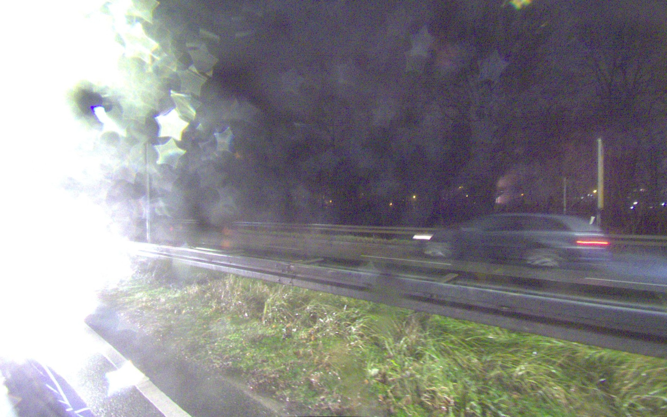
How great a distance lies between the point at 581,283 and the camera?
27.5 feet

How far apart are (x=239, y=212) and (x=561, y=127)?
25.3 meters

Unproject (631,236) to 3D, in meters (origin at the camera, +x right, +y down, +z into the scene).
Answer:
(6.87, 0.63, 7.86)

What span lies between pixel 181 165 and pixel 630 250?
206ft

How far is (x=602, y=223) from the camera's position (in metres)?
8.26

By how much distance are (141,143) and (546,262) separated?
10405 mm

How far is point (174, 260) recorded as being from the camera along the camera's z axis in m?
6.49

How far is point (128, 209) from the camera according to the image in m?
50.8

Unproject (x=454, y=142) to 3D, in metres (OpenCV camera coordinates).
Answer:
(9.52, -4.76, 26.26)

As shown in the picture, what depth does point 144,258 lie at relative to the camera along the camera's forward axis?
26.5ft

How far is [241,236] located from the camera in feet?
72.6

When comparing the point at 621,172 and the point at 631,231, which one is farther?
the point at 621,172

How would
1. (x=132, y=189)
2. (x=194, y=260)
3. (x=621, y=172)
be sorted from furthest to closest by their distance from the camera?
(x=132, y=189) > (x=621, y=172) > (x=194, y=260)

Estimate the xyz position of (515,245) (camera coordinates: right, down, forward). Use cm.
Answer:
(500, 99, 929)

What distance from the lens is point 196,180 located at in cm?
3413

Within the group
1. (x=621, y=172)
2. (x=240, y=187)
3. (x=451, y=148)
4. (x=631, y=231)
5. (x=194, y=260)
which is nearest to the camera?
(x=194, y=260)

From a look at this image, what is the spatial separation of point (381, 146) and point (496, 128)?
1375 centimetres

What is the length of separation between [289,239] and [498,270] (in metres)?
11.8

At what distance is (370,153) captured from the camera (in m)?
36.4

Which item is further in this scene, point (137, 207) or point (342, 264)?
point (137, 207)

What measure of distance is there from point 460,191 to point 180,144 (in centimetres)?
5879

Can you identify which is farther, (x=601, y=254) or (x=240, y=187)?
(x=240, y=187)

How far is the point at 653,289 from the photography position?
20.3ft
